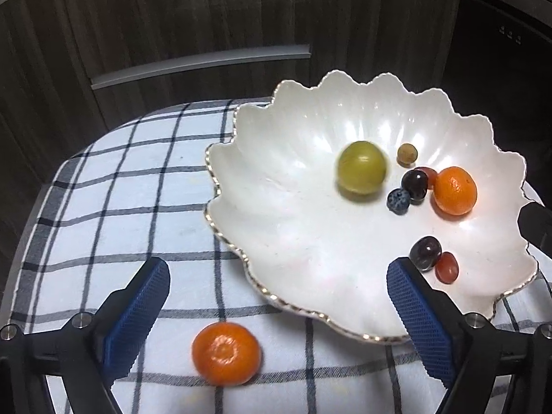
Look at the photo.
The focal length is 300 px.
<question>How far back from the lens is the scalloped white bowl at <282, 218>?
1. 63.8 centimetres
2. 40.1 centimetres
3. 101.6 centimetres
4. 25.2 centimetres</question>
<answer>4</answer>
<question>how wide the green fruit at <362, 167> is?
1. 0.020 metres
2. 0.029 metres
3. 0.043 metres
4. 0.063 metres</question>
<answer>3</answer>
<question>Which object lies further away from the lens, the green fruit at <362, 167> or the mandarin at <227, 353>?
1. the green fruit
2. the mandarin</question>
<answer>1</answer>
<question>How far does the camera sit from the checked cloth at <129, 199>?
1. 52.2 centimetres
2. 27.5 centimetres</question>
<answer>2</answer>
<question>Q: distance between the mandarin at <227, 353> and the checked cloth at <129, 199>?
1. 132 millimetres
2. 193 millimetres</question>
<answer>2</answer>
